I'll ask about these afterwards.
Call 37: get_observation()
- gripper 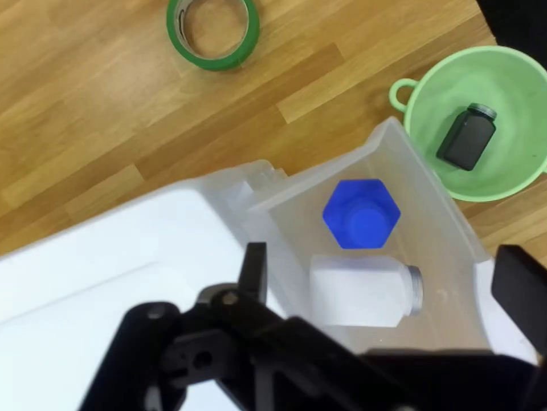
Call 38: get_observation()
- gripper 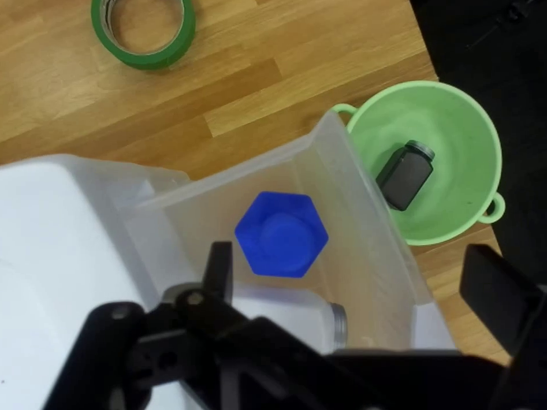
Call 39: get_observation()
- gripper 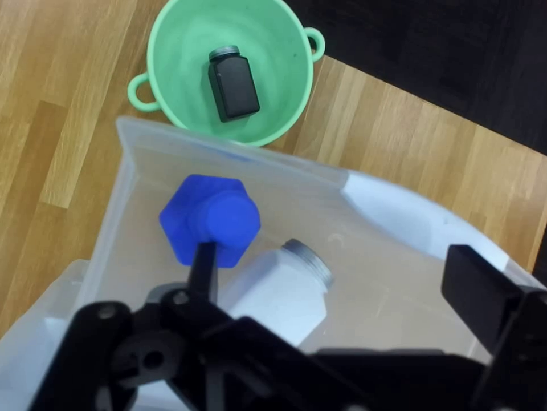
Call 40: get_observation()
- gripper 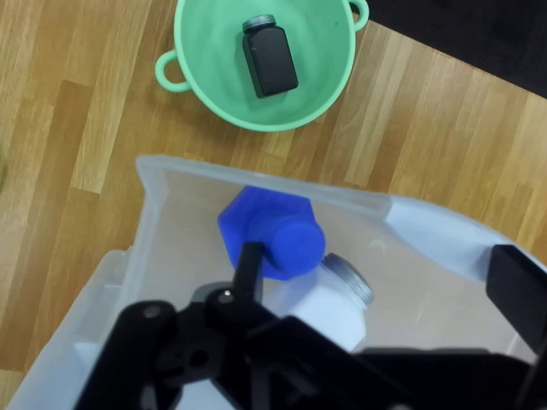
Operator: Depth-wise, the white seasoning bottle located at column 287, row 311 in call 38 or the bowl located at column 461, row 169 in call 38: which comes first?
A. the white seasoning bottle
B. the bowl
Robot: A
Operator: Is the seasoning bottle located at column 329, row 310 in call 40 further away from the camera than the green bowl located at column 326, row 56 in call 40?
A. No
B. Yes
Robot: A
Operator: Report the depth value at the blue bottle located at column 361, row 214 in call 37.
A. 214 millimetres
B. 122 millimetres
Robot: A
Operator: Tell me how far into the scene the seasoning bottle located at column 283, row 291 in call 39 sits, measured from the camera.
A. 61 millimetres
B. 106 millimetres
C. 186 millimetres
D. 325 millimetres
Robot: C
